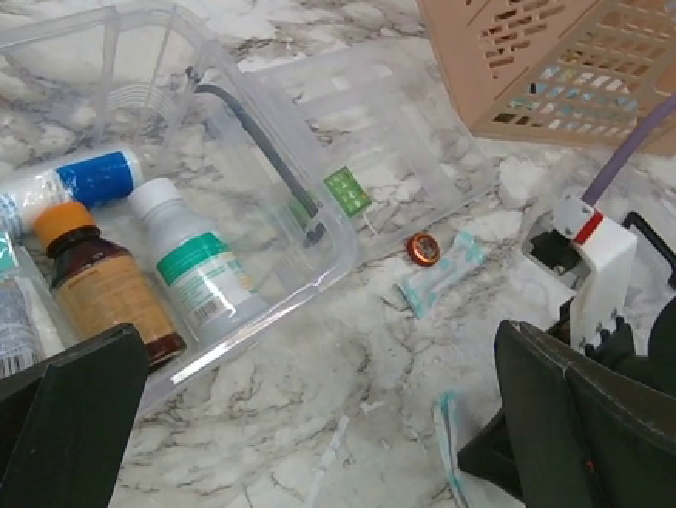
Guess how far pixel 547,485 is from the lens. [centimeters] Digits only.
11.4

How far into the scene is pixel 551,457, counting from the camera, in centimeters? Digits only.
11.1

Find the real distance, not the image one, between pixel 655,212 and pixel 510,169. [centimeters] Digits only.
19.5

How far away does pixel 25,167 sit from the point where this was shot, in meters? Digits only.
0.357

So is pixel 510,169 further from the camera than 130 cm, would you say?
no

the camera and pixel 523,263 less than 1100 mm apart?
yes

